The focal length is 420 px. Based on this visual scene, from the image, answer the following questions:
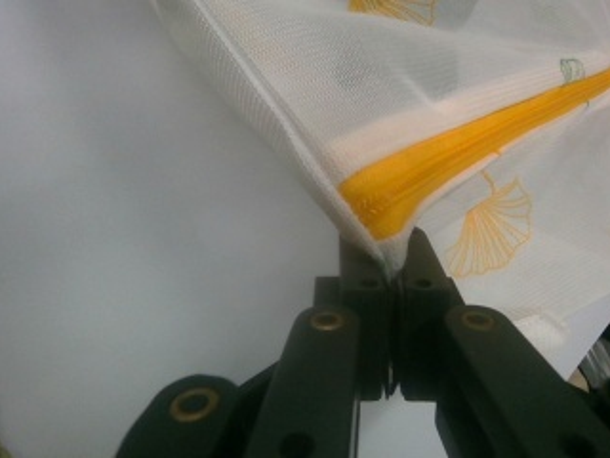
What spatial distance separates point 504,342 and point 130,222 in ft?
0.41

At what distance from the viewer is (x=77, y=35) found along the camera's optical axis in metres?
0.15

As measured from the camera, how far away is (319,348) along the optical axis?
0.214ft

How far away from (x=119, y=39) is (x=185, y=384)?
5.64 inches

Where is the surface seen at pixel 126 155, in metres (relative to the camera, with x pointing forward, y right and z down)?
(0.151, -0.062, -0.026)

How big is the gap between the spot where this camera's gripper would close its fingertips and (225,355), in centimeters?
7.2

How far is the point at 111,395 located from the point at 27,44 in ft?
0.39

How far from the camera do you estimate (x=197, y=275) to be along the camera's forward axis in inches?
6.00

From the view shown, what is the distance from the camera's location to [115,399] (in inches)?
5.36

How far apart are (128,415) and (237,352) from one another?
3.9cm

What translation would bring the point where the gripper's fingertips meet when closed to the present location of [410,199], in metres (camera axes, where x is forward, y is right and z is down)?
(0.014, 0.014, -0.017)

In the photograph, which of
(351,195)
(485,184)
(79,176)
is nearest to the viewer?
(351,195)

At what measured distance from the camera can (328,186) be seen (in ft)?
0.35

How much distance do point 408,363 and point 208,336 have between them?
9.2 cm

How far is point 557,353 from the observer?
22.3 cm

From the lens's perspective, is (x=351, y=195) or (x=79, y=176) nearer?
(x=351, y=195)

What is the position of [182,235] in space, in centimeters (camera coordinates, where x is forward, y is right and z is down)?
(15.3, -4.4, 0.2)

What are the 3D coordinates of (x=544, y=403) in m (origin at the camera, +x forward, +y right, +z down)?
(0.050, 0.030, 0.022)

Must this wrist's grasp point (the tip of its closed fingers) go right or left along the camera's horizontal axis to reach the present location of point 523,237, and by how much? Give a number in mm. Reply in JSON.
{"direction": "right", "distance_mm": 100}

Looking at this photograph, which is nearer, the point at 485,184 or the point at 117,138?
the point at 117,138

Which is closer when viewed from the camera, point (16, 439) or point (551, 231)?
point (16, 439)

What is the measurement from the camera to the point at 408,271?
84mm

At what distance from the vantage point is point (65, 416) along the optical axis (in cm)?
13.0

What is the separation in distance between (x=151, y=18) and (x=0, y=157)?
74 millimetres

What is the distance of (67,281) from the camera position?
0.450 feet

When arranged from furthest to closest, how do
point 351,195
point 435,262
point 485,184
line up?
1. point 485,184
2. point 351,195
3. point 435,262

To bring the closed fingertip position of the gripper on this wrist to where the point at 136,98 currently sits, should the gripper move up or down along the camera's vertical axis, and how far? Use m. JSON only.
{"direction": "up", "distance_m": 0.055}
